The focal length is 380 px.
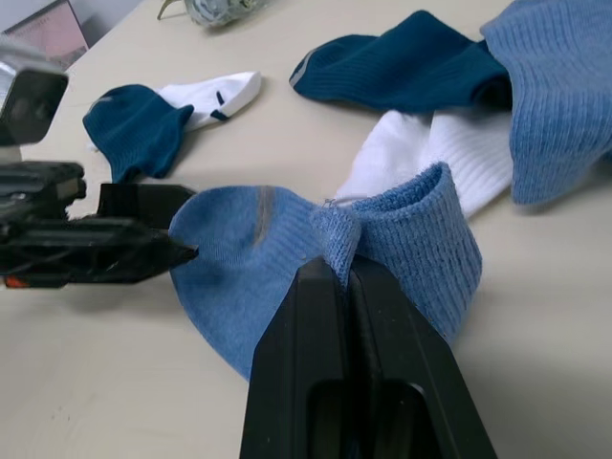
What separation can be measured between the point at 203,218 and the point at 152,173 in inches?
5.10

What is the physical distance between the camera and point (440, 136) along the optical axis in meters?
0.18

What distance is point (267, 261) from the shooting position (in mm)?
177

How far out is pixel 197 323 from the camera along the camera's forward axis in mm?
169

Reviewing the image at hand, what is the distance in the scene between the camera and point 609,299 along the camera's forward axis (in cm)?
12.1

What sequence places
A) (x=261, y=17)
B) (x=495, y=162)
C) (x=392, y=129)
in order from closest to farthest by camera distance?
1. (x=495, y=162)
2. (x=392, y=129)
3. (x=261, y=17)

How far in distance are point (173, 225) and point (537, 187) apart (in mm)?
162

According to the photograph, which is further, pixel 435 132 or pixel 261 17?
pixel 261 17

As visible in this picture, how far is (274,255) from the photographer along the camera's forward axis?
6.94 inches

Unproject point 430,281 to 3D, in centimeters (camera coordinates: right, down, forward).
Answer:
(3.5, 1.5, 10.4)

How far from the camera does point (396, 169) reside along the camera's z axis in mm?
185

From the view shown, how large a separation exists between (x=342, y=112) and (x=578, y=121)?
143mm

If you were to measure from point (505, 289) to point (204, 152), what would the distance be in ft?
0.76

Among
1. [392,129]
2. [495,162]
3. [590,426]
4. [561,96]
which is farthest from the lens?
[392,129]

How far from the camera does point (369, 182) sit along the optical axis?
0.19 metres

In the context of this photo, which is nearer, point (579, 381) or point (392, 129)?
point (579, 381)

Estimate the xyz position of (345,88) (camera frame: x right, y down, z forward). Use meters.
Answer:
(0.025, -0.088, 0.237)

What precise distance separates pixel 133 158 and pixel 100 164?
0.185ft

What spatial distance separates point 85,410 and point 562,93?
24.6 centimetres

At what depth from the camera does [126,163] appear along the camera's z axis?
1.044ft

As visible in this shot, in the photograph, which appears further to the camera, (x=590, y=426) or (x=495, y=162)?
(x=495, y=162)

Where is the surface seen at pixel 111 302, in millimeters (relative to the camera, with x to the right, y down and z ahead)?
(-114, 44, 219)

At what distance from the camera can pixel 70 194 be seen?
199mm
